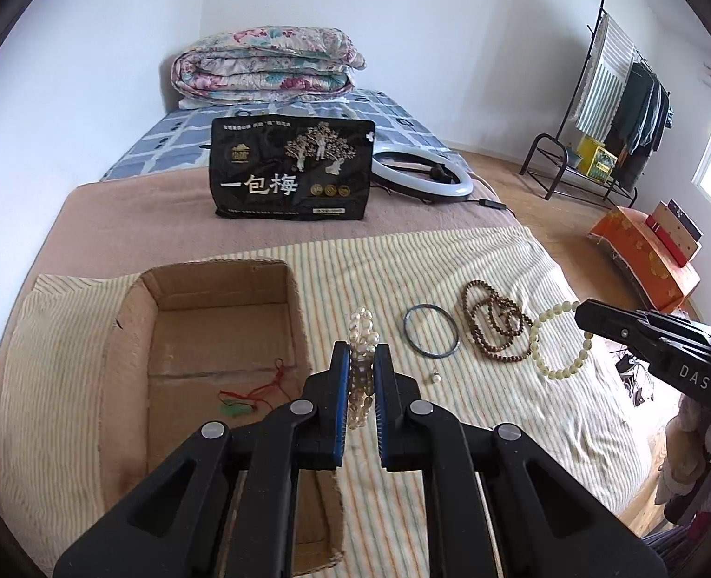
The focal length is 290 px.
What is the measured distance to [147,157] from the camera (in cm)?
53.9

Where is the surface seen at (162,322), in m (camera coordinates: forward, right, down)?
(0.259, -0.209, 0.039)

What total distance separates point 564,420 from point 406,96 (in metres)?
1.748

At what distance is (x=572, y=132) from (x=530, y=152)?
1.651 ft

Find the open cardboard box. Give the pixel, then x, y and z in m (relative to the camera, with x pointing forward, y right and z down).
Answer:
[227,292], at (0.278, -0.133, 0.005)

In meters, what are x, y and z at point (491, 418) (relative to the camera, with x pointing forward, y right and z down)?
(0.257, 0.143, 0.138)

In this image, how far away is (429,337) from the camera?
31.2 centimetres

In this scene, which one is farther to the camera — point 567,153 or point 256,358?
point 567,153

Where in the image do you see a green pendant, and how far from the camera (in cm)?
(251, 396), 23.4 cm

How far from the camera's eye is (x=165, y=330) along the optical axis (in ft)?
0.836

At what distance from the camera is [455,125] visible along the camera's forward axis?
1.601m

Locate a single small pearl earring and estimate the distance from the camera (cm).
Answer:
[436, 377], 27.6 cm

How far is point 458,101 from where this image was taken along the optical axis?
145.9 centimetres

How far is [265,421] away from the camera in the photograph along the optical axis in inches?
2.87

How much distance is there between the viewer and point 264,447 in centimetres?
6.3

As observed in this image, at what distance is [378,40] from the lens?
43.74 inches

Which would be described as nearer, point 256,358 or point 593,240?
point 256,358

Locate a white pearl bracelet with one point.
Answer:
(360, 358)

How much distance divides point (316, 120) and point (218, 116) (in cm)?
68.7

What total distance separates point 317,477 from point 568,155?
219.6 cm

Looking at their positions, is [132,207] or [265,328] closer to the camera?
[265,328]
